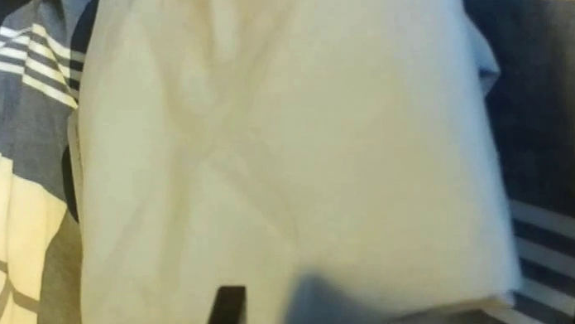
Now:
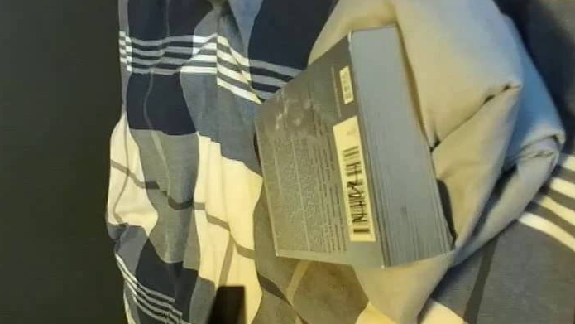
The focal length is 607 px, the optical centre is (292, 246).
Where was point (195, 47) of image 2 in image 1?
[1, 40]
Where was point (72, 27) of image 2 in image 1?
out of view
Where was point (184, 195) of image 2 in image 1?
out of view
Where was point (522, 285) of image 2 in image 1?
out of view
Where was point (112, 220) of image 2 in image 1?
out of view
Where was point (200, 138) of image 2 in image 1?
out of view
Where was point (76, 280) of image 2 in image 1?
out of view
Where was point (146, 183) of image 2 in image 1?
out of view
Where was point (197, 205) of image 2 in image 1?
out of view
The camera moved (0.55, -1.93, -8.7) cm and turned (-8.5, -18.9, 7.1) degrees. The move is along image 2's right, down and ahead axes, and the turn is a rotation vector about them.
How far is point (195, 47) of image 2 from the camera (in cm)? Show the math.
In image 1: (1, 40)
Lens distortion: small
With the camera's turn undone = (1, 40) rotated by (8.5, 18.9, -7.1) degrees = (184, -15)
Shift in y = -15 − 47 = -62 px
Pixels from centre = -15 − 246 = -261 px
Depth = (focal length × move down − pixels from centre × move ahead) ÷ shift = (607 × (-1.93) − (-261) × (-8.7)) ÷ (-62) = (-1171.51 − 2270.7) ÷ (-62) = -3442.21 ÷ (-62) = 55.5 cm
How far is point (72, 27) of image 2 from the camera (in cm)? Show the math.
In image 1: out of view, so can't triangulate
Depth by eye ≈ 176.8 cm
